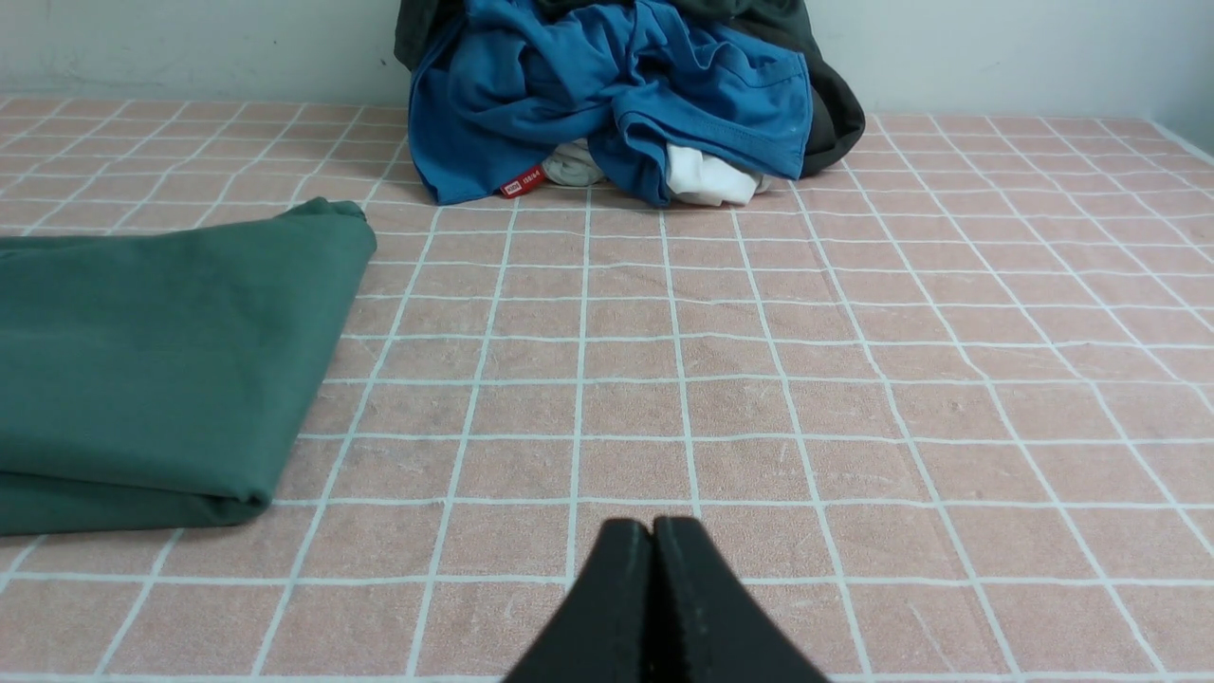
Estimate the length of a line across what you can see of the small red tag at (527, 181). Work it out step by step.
Physical span ~ 3.2 cm
Endpoints: (504, 195), (543, 172)
Span in the image = sqrt((543 - 504)**2 + (195 - 172)**2) = 45 px
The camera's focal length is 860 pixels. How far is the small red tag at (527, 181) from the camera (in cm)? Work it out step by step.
Distance = focal length * physical span / span in the image = 860 * 3.2 / 45 = 61.2 cm
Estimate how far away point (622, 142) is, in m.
0.562
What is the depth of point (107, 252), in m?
0.417
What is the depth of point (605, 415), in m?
0.386
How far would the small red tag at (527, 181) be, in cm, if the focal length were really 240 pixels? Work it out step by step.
Distance = focal length * physical span / span in the image = 240 * 3.2 / 45 = 17.1 cm
